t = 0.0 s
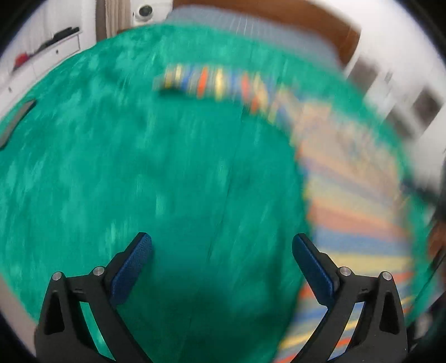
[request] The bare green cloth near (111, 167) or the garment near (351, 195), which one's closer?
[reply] the bare green cloth
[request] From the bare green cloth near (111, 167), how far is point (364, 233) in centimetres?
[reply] 33.0cm
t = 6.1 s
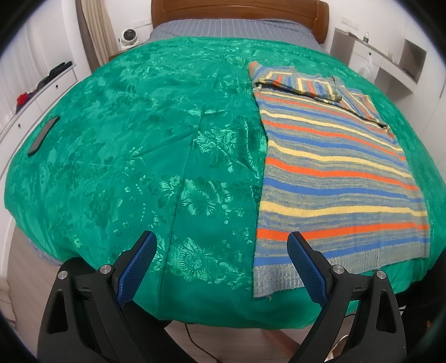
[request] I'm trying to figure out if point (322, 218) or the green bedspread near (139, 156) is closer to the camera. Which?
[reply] point (322, 218)
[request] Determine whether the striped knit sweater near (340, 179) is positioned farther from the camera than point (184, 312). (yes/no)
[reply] yes
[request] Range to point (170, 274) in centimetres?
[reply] 14.0cm
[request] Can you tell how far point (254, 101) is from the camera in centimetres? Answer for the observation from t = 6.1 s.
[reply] 27.2cm
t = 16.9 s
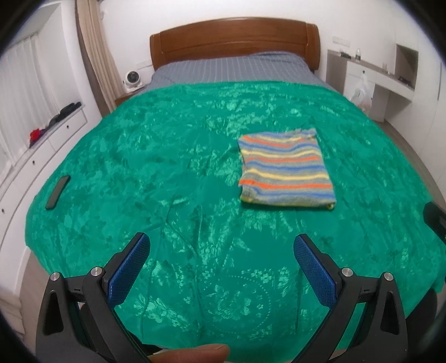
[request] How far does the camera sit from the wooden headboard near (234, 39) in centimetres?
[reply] 122.3cm
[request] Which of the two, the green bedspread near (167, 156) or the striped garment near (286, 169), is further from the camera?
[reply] the green bedspread
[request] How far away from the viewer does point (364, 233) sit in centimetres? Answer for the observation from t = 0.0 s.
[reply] 17.4cm
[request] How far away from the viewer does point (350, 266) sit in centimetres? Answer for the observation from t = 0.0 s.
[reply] 14.7cm
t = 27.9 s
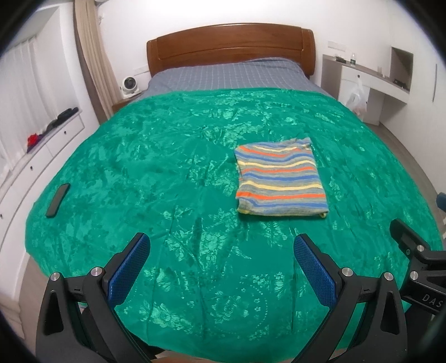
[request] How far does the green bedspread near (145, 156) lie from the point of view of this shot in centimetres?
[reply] 49.7cm
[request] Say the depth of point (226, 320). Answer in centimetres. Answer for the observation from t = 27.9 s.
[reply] 20.1cm
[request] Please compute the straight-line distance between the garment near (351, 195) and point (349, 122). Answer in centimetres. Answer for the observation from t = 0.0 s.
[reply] 27.8cm
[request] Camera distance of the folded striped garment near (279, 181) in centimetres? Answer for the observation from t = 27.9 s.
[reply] 34.5cm
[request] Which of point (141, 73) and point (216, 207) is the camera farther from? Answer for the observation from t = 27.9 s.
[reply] point (141, 73)
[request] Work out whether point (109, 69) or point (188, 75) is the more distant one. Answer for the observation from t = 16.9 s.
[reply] point (109, 69)
